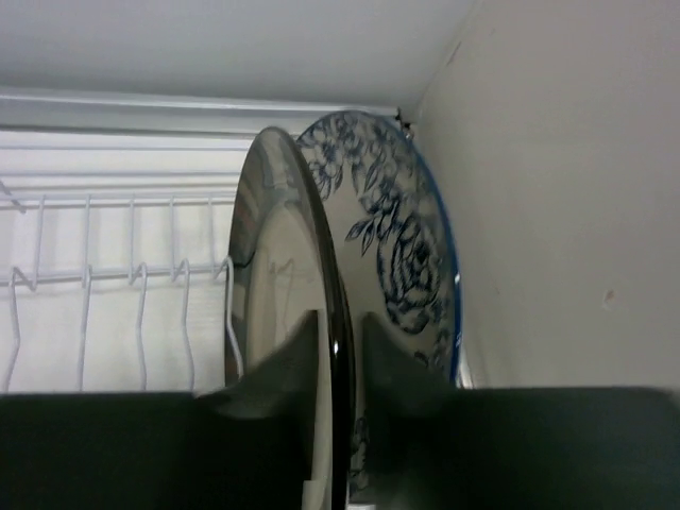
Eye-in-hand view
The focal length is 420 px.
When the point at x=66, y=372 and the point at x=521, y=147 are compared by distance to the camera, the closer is the point at x=66, y=372.
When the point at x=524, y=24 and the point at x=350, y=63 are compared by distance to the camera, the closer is the point at x=524, y=24.
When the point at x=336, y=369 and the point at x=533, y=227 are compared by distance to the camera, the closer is the point at x=336, y=369.
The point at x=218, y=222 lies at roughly 36 centimeters from the camera.
